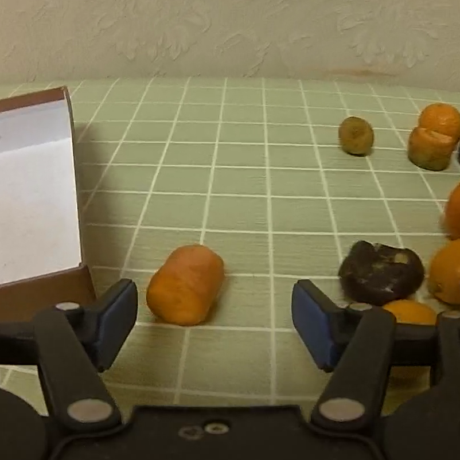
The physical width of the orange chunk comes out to 30 mm.
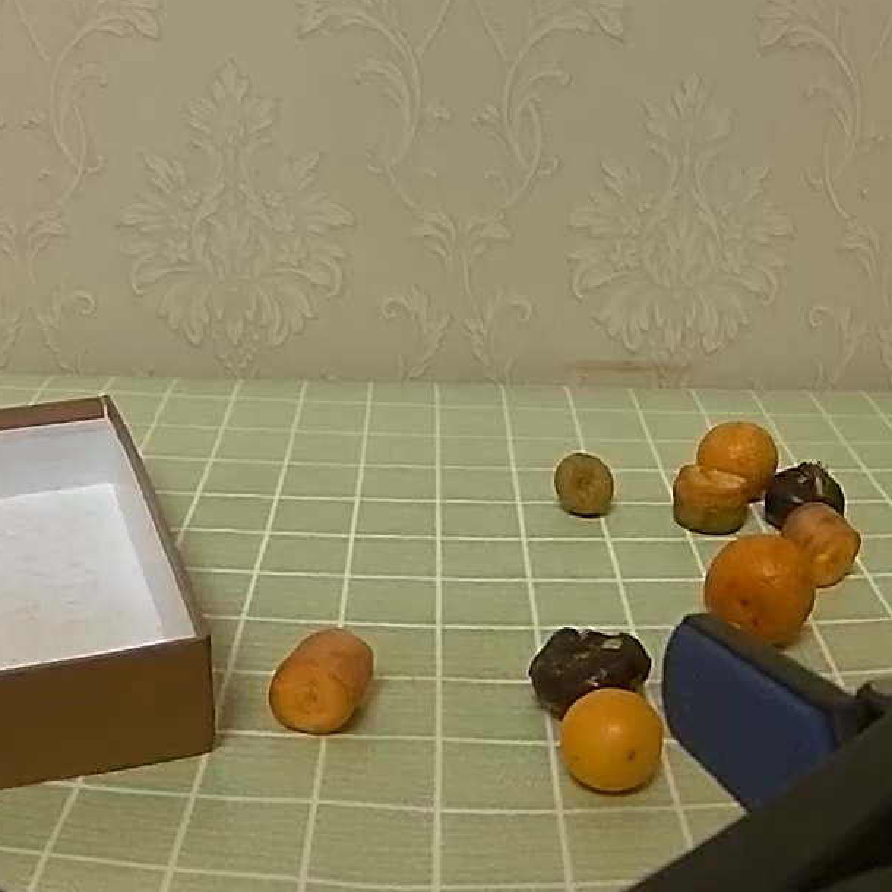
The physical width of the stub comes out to 31 mm.
